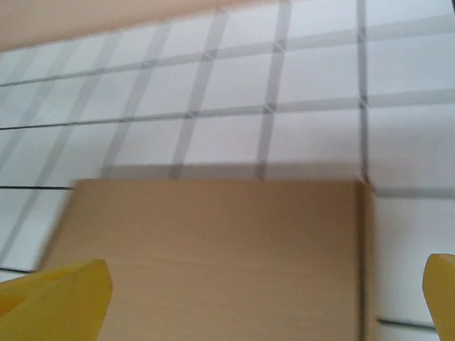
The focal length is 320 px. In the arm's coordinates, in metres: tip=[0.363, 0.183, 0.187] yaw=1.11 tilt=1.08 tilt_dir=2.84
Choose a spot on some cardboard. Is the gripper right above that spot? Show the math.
Cardboard: at (219, 263)
Spot straight below the gripper: (327, 327)
Error right in the image ≈ -0.075 m
Error up in the image ≈ 0.045 m
Image right, in the arm's axes = (cos(yaw), sin(yaw)) = (cos(1.11), sin(1.11)) = (0.445, 0.896)
Image up, in the arm's axes = (-sin(yaw), cos(yaw)) = (-0.896, 0.445)
Move = error right · image right + error up · image up = -0.075 · (0.445, 0.896) + 0.045 · (-0.896, 0.445) = (-0.074, -0.047) m
Target = tip + move = (0.363, 0.183) + (-0.074, -0.047) = (0.289, 0.136) m
Length of the move = √((-0.074)² + (-0.047)²) = 0.088 m
Lined up (within 0.02 m)? 0.088 ≥ 0.02, so no
